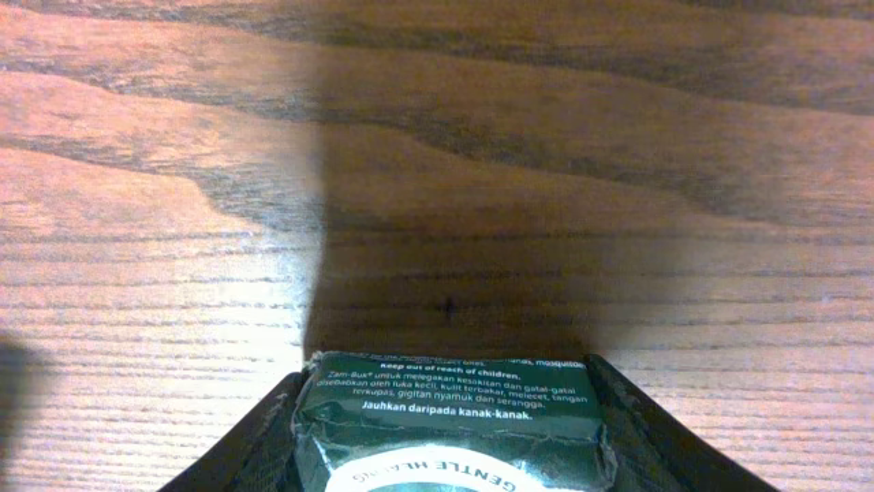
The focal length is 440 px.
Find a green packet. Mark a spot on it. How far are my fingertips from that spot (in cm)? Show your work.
Where the fingertips would meet: pixel (432, 407), depth ≈ 9.5 cm
Green packet: pixel (424, 424), depth ≈ 7.3 cm
Forward = object depth - fingertip depth = 7.3 - 9.5 = -2.2 cm
Right of the fingertips ≈ -0.1 cm
Down from the fingertips ≈ -0.5 cm
Distance = sqrt(forward^2 + right^2 + down^2) = sqrt((-2.2)^2 + (-0.1)^2 + (-0.5)^2) = 2.3 cm
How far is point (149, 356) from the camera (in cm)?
10.3
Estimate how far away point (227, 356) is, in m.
0.101
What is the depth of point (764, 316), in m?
0.089
